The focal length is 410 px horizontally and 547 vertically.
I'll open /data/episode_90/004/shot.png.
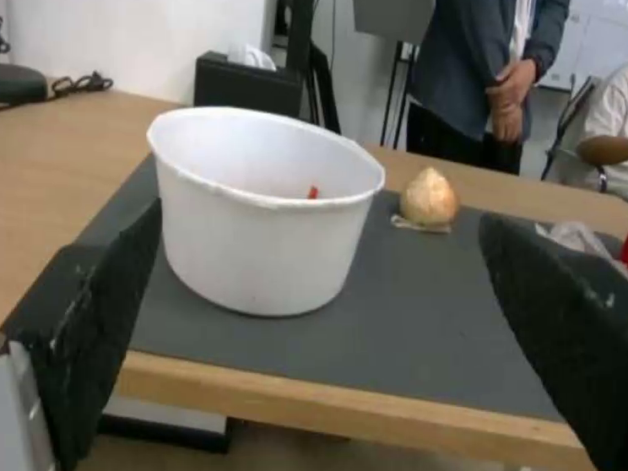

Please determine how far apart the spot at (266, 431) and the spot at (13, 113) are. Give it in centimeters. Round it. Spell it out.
ninety-nine centimetres
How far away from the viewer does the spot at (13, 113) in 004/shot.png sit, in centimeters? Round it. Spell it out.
sixty-two centimetres
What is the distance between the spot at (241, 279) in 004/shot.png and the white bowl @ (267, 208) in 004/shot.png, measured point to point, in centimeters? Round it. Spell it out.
six centimetres
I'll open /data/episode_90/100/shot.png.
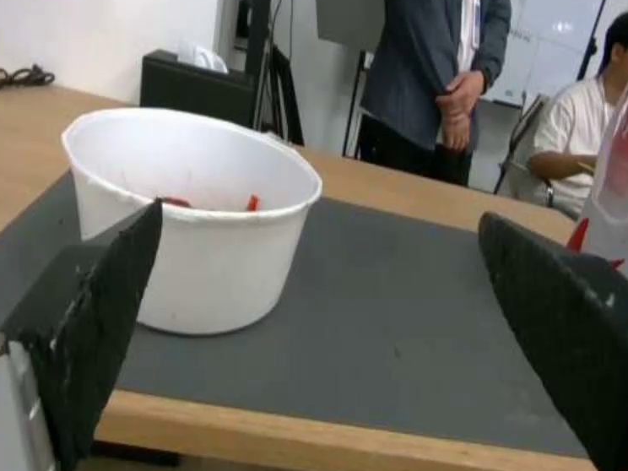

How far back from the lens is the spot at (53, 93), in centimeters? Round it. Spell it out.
seventy-five centimetres
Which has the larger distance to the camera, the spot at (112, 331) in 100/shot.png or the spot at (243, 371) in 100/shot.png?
the spot at (243, 371) in 100/shot.png
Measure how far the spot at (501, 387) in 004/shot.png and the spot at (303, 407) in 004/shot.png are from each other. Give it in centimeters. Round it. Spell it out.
seventeen centimetres
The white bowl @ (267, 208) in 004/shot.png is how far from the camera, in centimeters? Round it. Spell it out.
thirty centimetres
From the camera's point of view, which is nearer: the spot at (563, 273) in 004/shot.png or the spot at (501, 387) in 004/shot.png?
the spot at (563, 273) in 004/shot.png
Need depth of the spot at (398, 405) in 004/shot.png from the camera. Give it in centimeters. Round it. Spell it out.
thirty-two centimetres
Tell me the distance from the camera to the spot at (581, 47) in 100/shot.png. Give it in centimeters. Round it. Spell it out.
three hundred three centimetres
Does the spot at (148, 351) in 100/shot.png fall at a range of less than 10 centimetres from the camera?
no
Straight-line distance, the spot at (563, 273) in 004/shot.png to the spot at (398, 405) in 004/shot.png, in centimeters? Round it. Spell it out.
twenty-four centimetres
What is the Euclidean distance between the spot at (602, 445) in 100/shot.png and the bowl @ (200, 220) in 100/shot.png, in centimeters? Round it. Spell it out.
twenty-four centimetres
